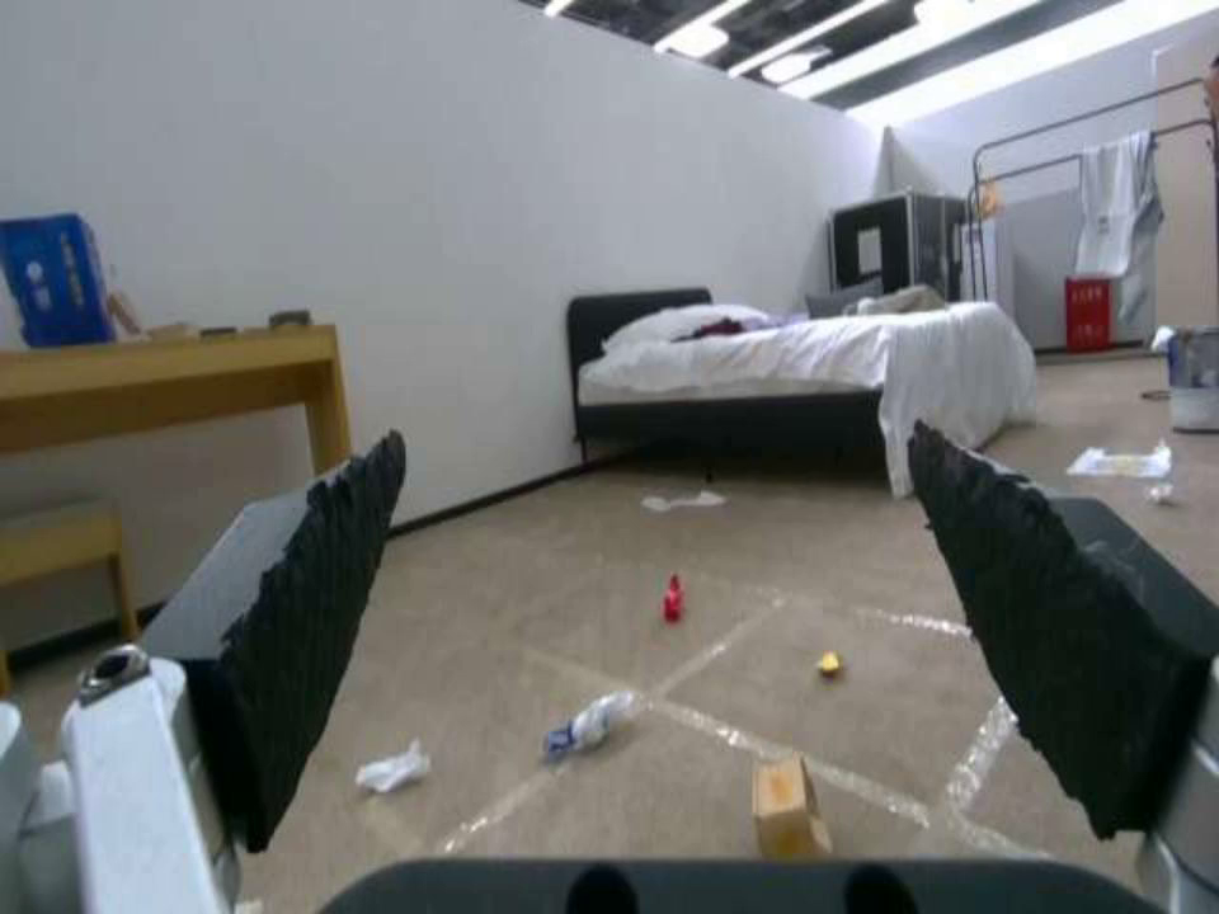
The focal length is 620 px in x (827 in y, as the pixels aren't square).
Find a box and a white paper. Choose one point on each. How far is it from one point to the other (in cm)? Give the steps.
Box: pixel (789, 823), depth ≈ 83.5 cm
White paper: pixel (382, 776), depth ≈ 119.5 cm
Offset in the image plane ≈ 69.0 cm
Depth offset = 119.5 − 83.5 = 36.0 cm
Distance = √(offset in the image plane² + depth offset²) = √(69.0² + 36.0²) = 77.8 cm
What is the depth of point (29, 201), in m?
2.143
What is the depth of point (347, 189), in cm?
287.7
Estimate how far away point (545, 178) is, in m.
3.683
